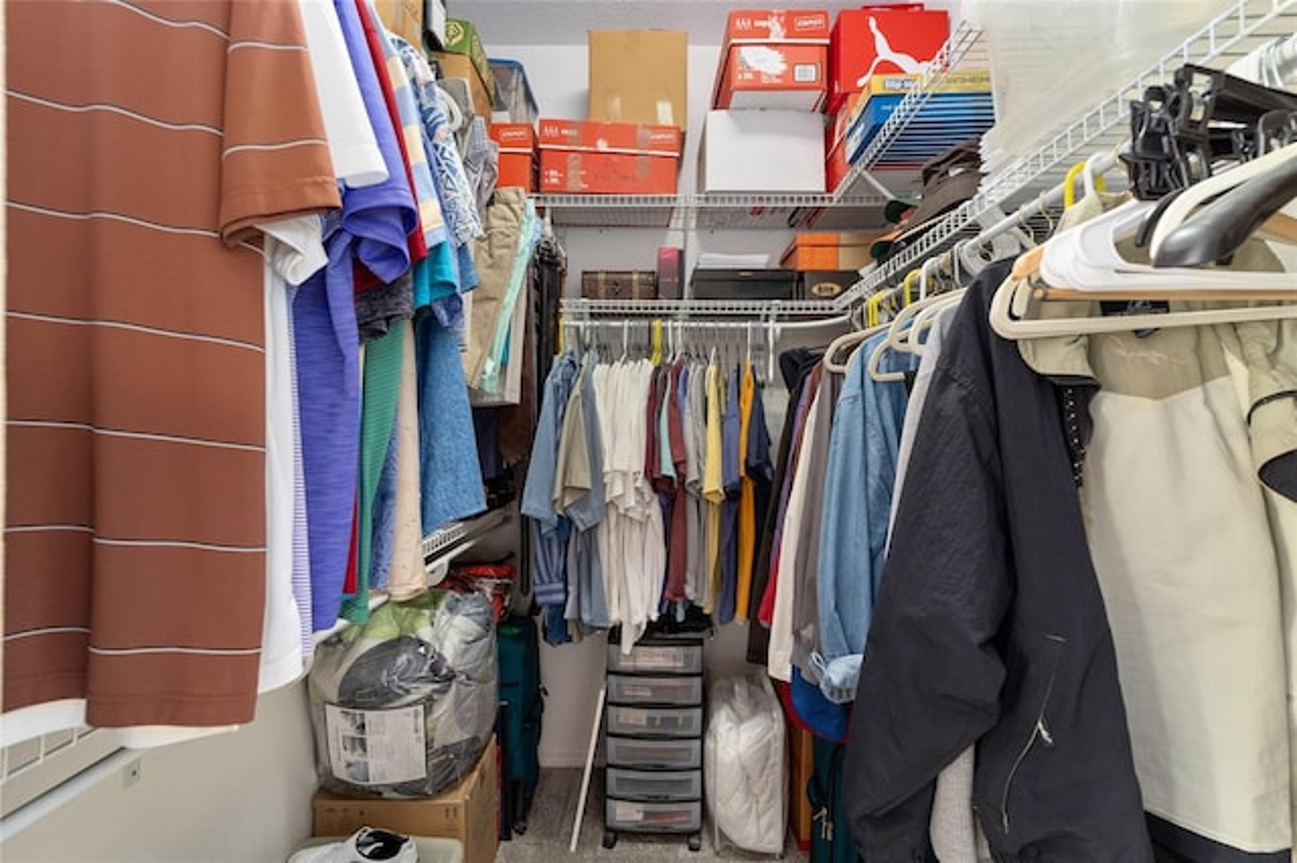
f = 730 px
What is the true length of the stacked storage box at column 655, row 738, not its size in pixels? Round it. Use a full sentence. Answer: The real-world length of the stacked storage box at column 655, row 738 comes to approximately 0.6 m.
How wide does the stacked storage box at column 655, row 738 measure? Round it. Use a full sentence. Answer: The span of the stacked storage box at column 655, row 738 from edge to edge is 0.3 m.
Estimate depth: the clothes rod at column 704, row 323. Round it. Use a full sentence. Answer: Seen from the camera, the clothes rod at column 704, row 323 lies at a depth of 2.5 m.
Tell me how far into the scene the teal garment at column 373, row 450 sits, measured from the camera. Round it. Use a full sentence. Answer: The teal garment at column 373, row 450 appears at a camera distance of 1.2 m.
